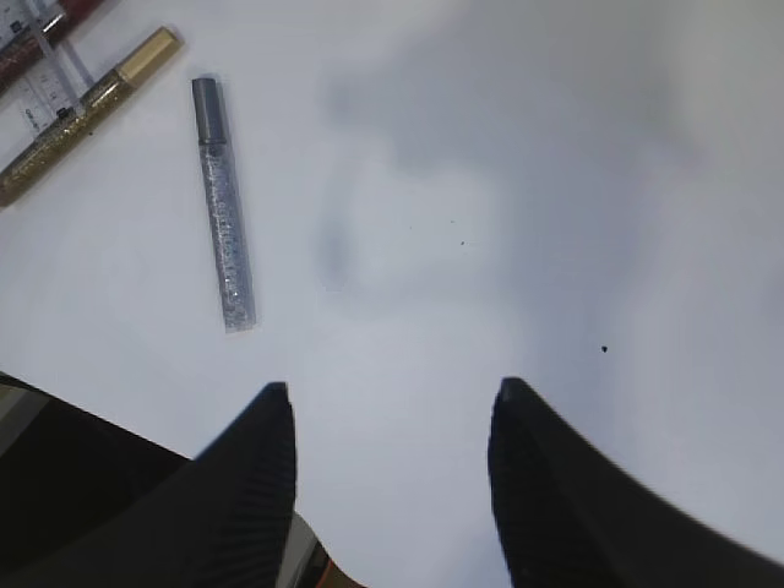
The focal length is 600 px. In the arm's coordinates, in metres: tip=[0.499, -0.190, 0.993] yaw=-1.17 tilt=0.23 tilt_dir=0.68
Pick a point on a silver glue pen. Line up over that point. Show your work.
Silver glue pen: at (222, 203)
Spot straight below the gripper: (406, 240)
Gap right in the image ≈ -0.094 m
Gap up in the image ≈ 0.020 m
Image right, in the arm's axes = (cos(yaw), sin(yaw)) = (cos(-1.17), sin(-1.17)) = (0.390, -0.921)
Image up, in the arm's axes = (-sin(yaw), cos(yaw)) = (0.921, 0.390)
Move = gap right · image right + gap up · image up = -0.094 · (0.390, -0.921) + 0.020 · (0.921, 0.390) = (-0.018, 0.094) m
New position = tip + move = (0.499, -0.190) + (-0.018, 0.094) = (0.481, -0.096) m
Length of the move = √((-0.018)² + 0.094²) = 0.096 m
Lined up already (within 0.02 m)? 0.096 ≥ 0.02, so no
